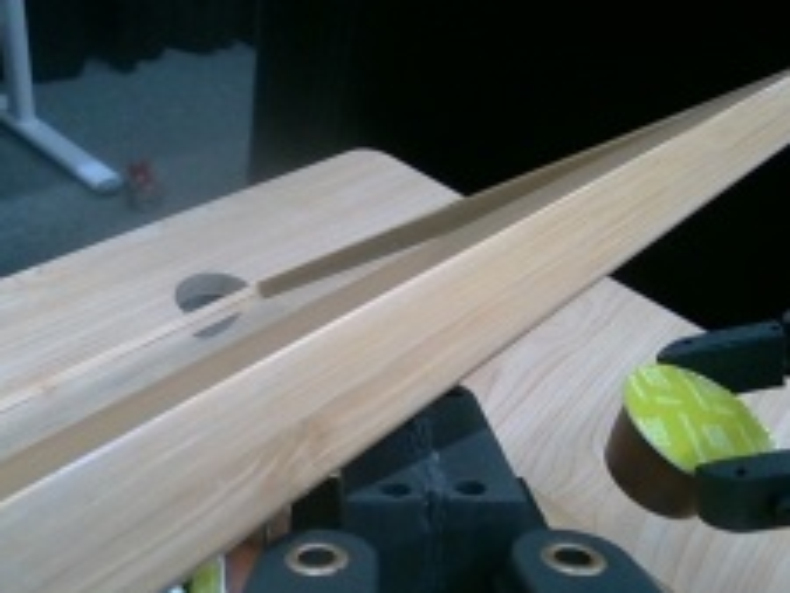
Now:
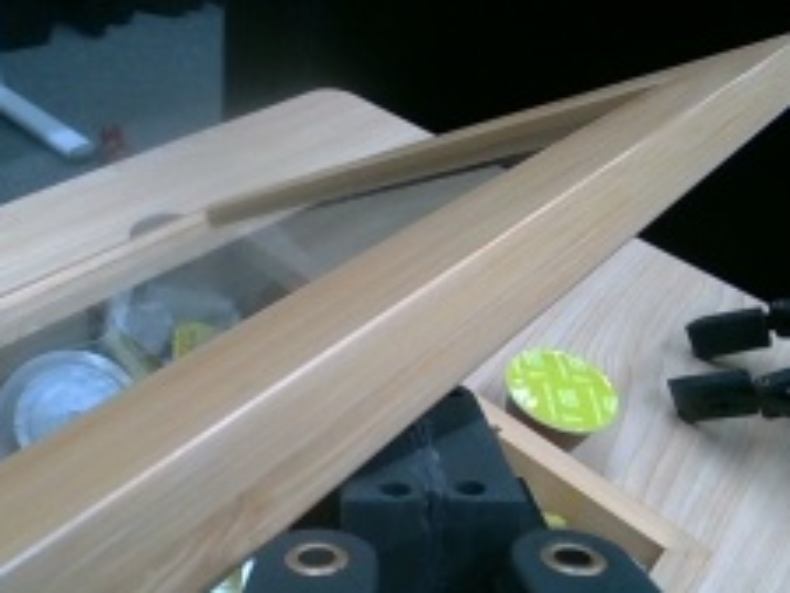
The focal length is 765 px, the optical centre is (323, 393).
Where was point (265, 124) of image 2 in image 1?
[304, 184]
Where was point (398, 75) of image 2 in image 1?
[426, 127]
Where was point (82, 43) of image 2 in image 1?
[113, 78]
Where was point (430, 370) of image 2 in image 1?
moved
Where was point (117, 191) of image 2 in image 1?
[163, 249]
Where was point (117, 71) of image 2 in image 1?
[146, 107]
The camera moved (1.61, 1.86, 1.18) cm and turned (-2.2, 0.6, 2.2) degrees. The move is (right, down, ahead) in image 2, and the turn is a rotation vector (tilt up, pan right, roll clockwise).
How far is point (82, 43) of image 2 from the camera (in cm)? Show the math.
In image 1: (113, 78)
Lens distortion: small
With the camera's turn undone = (113, 78) rotated by (2.2, -0.6, -2.2) degrees = (88, 51)
Parallax in y = 51 - 43 = 8 px, too small to triangulate
Depth by eye ≈ 215.8 cm
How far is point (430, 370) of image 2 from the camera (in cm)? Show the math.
In image 1: it moved, so can't triangulate
Depth by eye ≈ 9.5 cm
